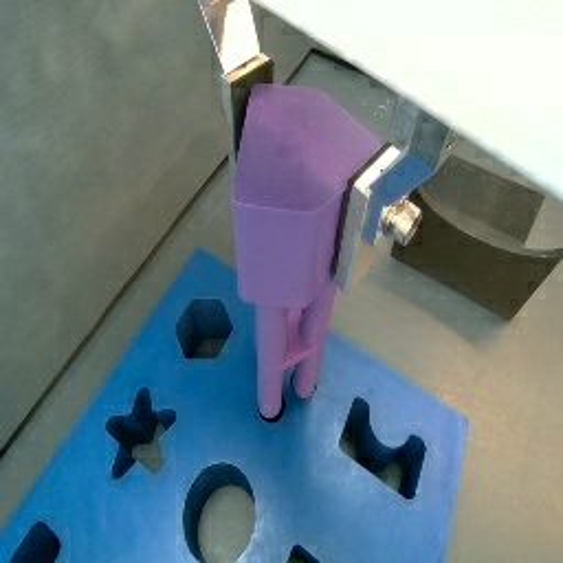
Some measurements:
Find the distance between point (124, 40) and the camera.
a. 0.334m b. 0.166m c. 0.236m d. 0.117m
-> a.
What depth does the camera see point (319, 495) at?
a. 0.432m b. 0.100m c. 0.048m d. 0.208m
-> d.
What distance separates point (533, 513) from the camera?
a. 0.085m b. 0.146m c. 0.426m d. 0.249m
-> d.
Give the depth of point (42, 148) relative to the camera.
a. 0.285m b. 0.195m
-> a.
please estimate depth for point (247, 324)
a. 0.415m b. 0.260m
-> b.
